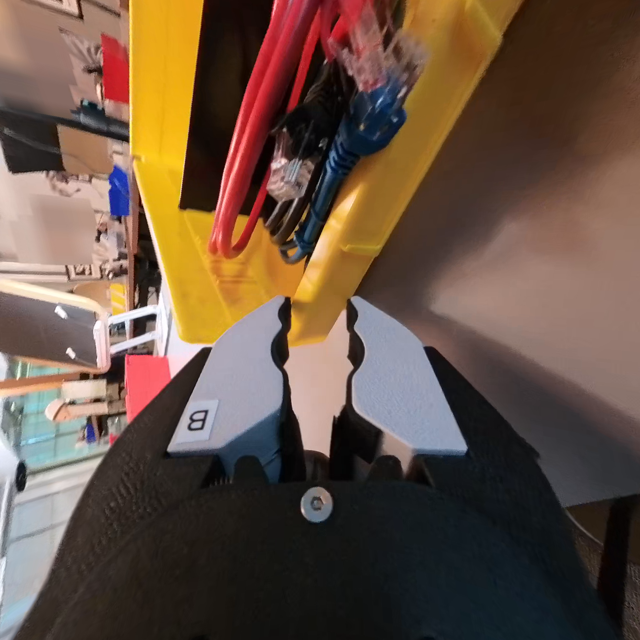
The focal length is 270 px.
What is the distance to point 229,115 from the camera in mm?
186

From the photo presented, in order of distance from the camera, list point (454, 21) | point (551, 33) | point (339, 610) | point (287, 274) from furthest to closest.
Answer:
1. point (287, 274)
2. point (551, 33)
3. point (454, 21)
4. point (339, 610)

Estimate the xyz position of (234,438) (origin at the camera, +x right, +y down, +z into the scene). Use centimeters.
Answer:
(-2.0, 2.8, 6.4)

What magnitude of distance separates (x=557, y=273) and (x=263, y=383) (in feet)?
0.365

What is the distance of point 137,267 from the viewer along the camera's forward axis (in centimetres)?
204.3

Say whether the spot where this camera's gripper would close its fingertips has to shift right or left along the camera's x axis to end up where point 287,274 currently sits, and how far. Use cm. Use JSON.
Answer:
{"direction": "left", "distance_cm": 2.3}

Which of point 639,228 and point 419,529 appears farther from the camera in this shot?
point 639,228

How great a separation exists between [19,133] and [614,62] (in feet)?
6.549

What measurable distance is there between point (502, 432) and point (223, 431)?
6.9 centimetres

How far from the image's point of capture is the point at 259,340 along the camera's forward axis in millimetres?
97

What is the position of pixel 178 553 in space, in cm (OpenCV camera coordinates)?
(-2.3, 3.8, 4.3)

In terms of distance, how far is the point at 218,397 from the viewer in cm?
7.5

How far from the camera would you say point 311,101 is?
87 millimetres

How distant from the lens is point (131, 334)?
8.063ft

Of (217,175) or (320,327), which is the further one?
(217,175)

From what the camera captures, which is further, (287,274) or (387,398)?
(287,274)

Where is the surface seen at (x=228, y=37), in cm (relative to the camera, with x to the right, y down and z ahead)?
(-5.4, -16.8, 16.0)

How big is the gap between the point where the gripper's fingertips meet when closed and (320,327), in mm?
18

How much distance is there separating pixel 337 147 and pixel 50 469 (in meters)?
6.332

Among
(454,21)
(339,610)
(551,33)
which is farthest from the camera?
(551,33)

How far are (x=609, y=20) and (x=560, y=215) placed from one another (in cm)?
5.9

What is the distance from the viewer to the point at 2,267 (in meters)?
4.152

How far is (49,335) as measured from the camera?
0.719 m

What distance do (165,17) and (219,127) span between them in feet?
0.476

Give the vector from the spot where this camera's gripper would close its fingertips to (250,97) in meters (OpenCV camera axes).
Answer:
(-0.022, -0.062, -0.057)

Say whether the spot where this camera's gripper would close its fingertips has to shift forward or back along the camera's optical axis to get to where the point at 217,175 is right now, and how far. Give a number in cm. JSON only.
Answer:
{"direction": "forward", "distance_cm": 6.3}

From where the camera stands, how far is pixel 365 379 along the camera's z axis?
8.1 cm
